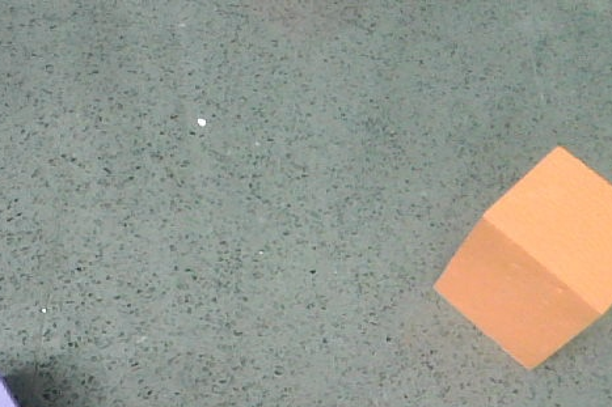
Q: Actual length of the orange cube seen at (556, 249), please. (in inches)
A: Around 3.3 in, longest side.
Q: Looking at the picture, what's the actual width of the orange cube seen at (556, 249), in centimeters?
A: The orange cube seen at (556, 249): about 5.9 cm.
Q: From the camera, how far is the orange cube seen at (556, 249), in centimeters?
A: 26.2 cm, roughly.
